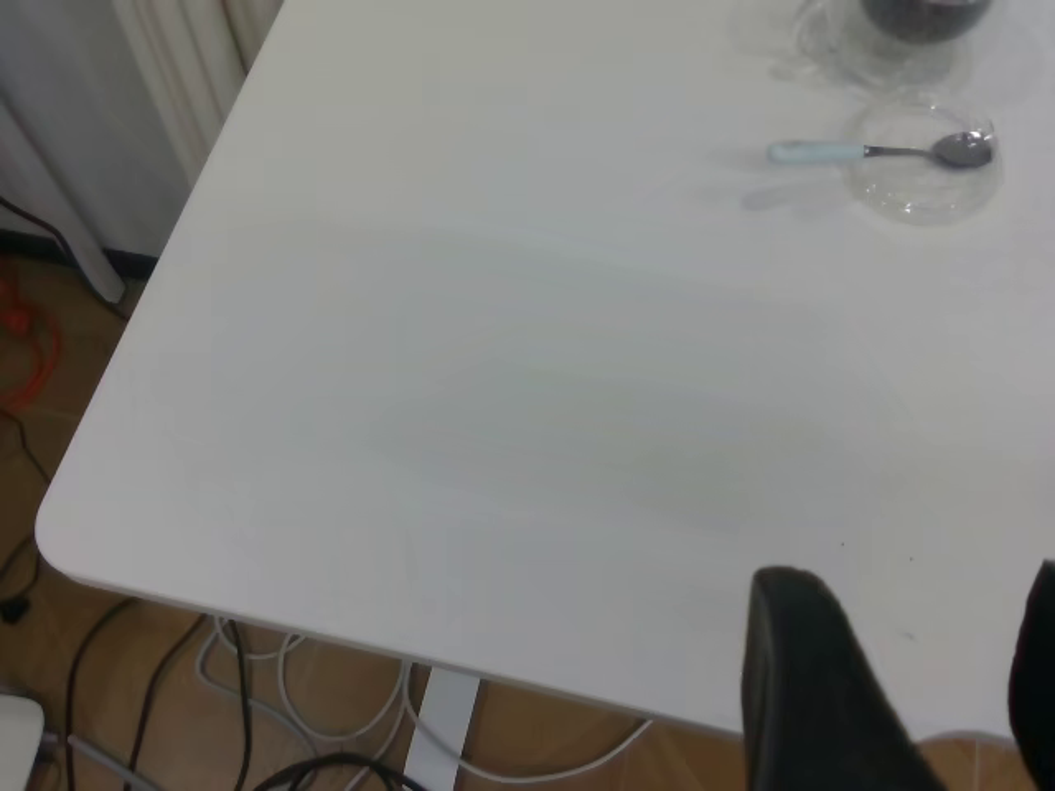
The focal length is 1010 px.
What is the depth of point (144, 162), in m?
1.18
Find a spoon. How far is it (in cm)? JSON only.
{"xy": [965, 149], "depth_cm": 57.7}
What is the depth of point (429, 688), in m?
1.32
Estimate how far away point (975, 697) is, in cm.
45.4
